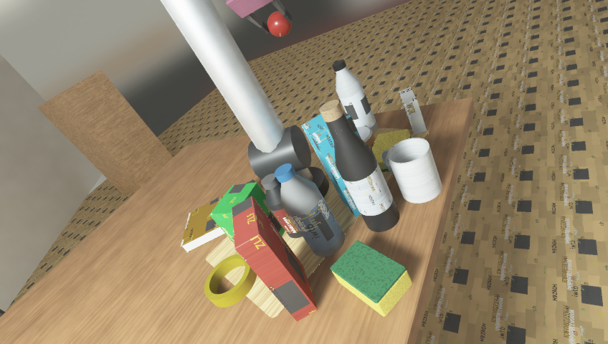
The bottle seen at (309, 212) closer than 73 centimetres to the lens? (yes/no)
yes
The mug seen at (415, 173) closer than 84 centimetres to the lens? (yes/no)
yes
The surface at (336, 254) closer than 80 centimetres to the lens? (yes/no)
yes
